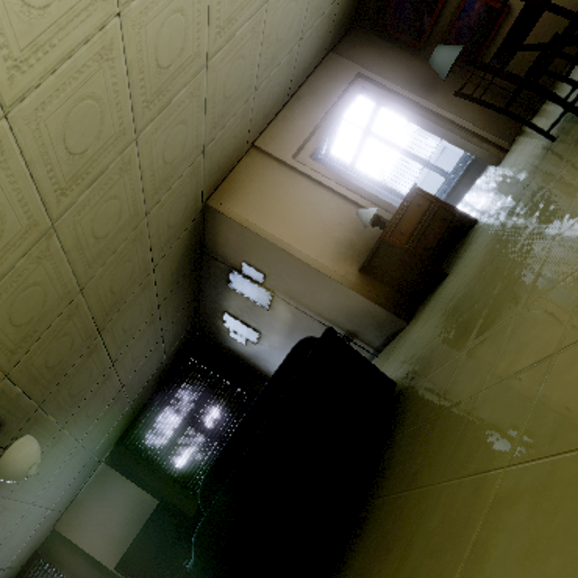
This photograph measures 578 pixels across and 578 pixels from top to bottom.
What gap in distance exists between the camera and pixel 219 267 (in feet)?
23.7

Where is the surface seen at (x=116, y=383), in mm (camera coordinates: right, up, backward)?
(-2430, -1335, -6619)

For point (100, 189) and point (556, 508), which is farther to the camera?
point (100, 189)

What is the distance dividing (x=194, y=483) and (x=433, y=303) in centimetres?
538

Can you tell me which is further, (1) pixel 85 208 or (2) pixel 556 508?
(1) pixel 85 208

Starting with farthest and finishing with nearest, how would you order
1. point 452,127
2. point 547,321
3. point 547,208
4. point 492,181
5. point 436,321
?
point 452,127 → point 492,181 → point 436,321 → point 547,208 → point 547,321

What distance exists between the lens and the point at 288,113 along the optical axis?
704 centimetres

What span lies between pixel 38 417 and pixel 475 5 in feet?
23.7

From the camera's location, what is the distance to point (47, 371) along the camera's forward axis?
455 centimetres

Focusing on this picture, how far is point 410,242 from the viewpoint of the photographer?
5.58m

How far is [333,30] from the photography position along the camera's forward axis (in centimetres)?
741

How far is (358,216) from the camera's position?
6.04 meters

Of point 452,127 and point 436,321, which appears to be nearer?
point 436,321

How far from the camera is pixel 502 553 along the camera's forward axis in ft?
4.54

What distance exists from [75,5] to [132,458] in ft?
23.7

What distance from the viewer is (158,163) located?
15.1 ft

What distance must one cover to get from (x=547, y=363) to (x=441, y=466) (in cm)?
63

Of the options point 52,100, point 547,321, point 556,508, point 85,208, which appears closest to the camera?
point 556,508

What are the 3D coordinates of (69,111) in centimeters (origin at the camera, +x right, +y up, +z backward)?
(-139, 108, -317)

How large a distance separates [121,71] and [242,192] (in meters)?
2.95

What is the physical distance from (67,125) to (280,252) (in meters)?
3.27

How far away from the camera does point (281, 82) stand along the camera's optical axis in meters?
6.56

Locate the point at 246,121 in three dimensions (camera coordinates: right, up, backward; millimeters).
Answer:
(-547, 1876, -6106)
